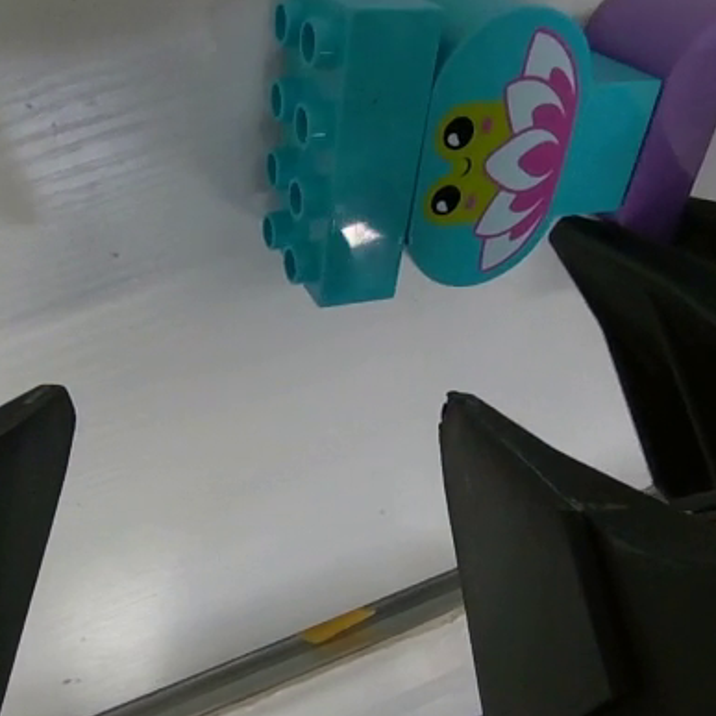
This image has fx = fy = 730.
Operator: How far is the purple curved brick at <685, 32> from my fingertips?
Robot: ~12.6 cm
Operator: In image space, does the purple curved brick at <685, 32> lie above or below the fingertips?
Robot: above
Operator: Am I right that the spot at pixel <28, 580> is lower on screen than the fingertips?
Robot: yes
